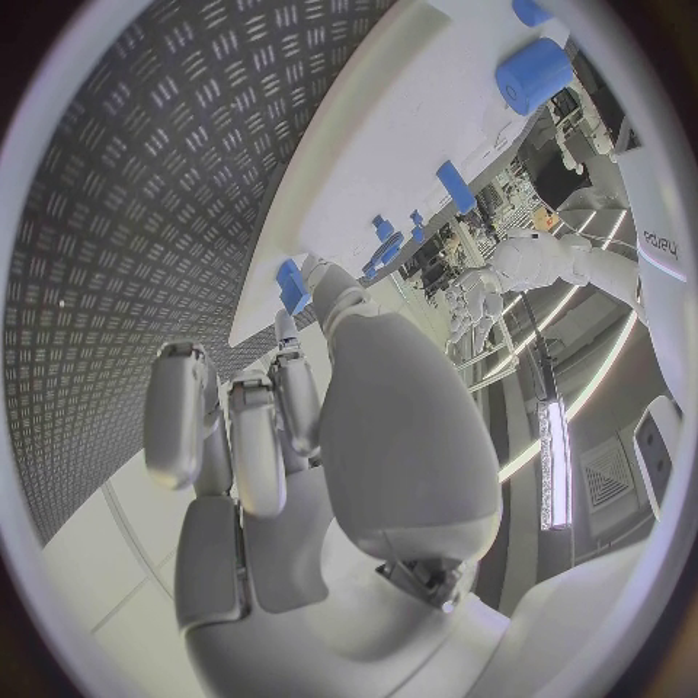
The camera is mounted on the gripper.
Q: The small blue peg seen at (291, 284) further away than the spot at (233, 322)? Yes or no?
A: no
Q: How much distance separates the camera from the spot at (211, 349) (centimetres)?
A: The camera is 16 cm from the spot at (211, 349).
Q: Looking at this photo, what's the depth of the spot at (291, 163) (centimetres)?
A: 7 cm from the camera.
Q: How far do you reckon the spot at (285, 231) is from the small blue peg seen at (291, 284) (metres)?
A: Roughly 0.03 m.
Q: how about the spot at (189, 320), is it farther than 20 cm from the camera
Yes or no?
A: no
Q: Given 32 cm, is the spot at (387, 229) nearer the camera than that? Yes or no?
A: yes
